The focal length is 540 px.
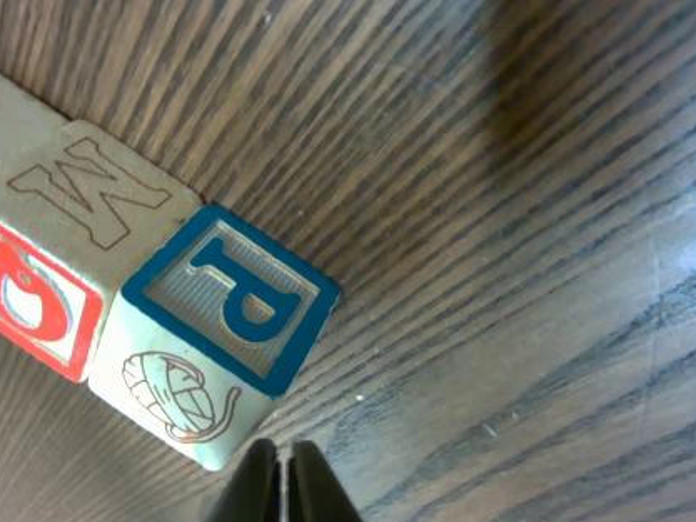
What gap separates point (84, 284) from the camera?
0.249 ft

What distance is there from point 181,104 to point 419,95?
40 millimetres

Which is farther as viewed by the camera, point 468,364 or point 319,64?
point 468,364

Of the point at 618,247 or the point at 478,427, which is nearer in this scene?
the point at 618,247

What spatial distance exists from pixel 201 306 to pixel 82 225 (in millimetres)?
23

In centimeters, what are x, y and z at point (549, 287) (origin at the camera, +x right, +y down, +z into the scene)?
(3.1, 0.4, 8.9)

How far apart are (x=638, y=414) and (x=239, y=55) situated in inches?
3.49

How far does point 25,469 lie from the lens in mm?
211

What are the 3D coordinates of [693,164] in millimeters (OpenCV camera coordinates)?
(43, -12, 73)

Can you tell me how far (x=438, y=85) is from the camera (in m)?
0.077

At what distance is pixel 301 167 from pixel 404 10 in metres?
0.029

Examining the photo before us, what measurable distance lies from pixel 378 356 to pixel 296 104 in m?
0.052

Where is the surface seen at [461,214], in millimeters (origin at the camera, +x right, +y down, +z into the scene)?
(17, -7, 86)

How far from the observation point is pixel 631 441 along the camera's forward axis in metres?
0.101

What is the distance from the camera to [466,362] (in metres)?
0.103

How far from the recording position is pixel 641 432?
10.0 centimetres

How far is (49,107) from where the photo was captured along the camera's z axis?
0.318 feet

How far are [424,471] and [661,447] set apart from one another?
0.154ft

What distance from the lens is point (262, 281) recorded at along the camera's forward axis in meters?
0.092

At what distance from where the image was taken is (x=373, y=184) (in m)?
0.088

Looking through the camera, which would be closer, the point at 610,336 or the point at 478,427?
the point at 610,336
